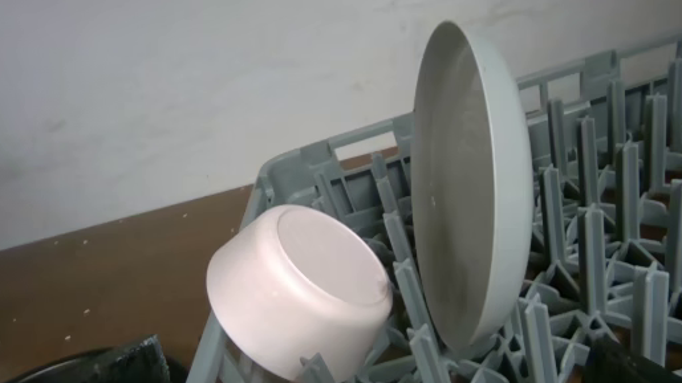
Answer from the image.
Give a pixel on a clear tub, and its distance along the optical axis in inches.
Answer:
I can't answer that: there isn't a clear tub in the photo.
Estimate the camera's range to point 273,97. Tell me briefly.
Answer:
Somewhere near 24.0 in.
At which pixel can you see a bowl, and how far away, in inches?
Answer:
300,288, 8.7 in
